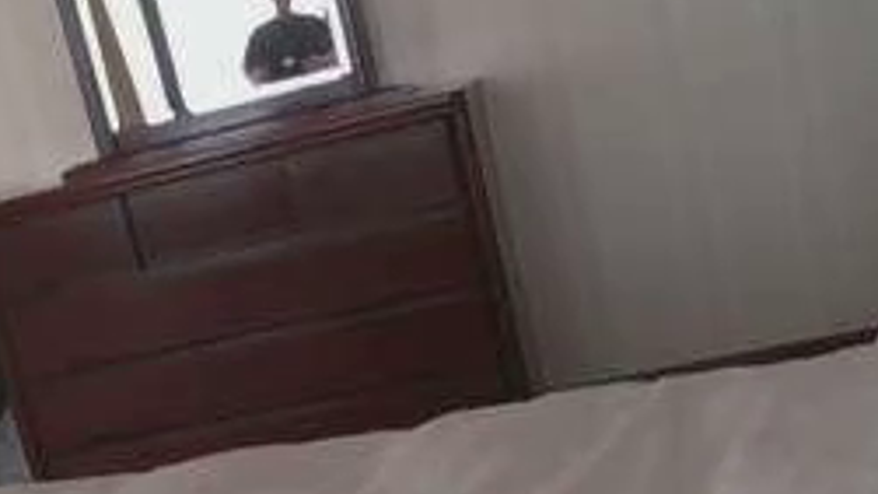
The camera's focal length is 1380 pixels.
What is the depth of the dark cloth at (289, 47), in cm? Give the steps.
Actual size ≈ 20.8 cm
Opposite edges: (246, 47), (334, 47)
Size in the image = 334 − 246 = 88 px
Depth = focal length × actual size ÷ size in the image = 1380 × 20.8 ÷ 88 = 326.2 cm
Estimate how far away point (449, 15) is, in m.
3.199
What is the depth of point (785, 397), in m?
1.224
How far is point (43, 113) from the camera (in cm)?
339.3
